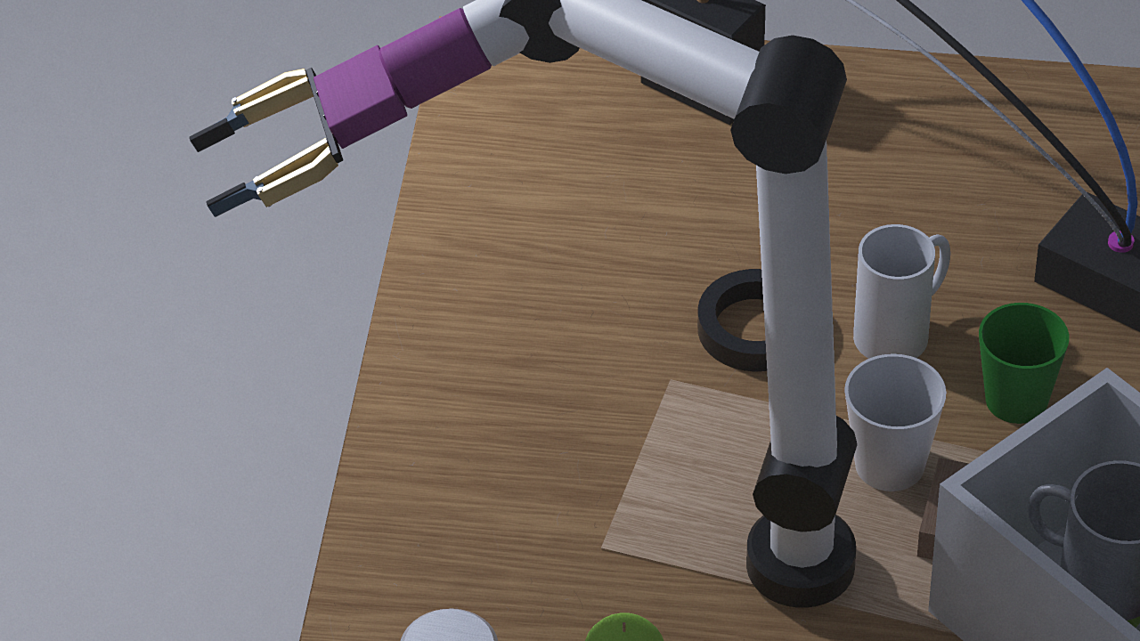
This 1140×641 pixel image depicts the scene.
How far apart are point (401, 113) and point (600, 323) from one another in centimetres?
46.4

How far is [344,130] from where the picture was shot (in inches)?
117.56

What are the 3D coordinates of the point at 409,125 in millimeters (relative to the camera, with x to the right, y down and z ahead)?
(-215, -262, 4844)

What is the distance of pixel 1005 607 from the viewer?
3.033 m

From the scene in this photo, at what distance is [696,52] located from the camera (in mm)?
2826

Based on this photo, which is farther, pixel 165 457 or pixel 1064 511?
pixel 165 457

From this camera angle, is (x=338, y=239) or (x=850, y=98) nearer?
(x=850, y=98)

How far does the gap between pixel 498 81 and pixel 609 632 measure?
760 mm

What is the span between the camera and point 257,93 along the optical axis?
3065 mm

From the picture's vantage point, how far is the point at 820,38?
4948 mm

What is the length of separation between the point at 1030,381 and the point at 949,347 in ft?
0.452

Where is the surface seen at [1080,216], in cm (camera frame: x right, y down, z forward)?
(47.9, -9.7, 339.4)

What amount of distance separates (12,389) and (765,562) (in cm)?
164.4

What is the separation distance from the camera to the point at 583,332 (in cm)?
337.7

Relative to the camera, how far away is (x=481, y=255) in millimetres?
3448

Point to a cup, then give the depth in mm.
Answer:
(893,418), 3258 mm

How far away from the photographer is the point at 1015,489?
3092 millimetres

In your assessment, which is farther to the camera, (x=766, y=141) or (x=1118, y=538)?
(x=1118, y=538)
